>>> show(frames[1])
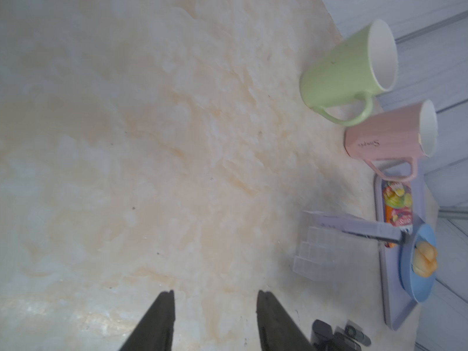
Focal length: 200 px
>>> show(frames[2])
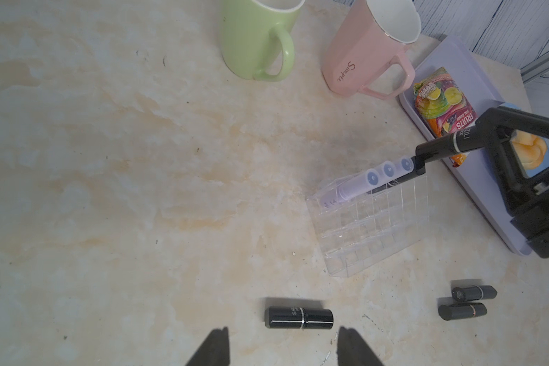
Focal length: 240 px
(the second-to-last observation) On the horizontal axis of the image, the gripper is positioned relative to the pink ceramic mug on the left.
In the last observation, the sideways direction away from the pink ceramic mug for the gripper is left.
